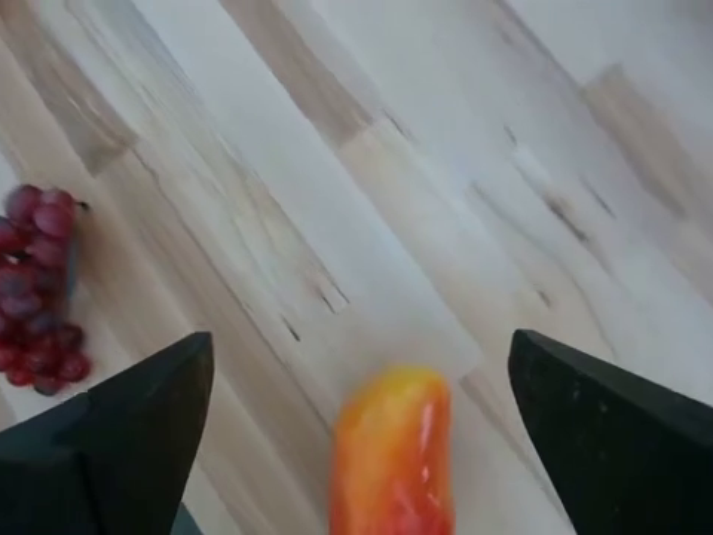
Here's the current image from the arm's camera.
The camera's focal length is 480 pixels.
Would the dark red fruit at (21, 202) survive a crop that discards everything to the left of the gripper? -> no
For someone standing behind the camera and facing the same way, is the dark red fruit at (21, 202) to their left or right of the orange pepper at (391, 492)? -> left
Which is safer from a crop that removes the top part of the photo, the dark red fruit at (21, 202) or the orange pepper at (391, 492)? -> the orange pepper
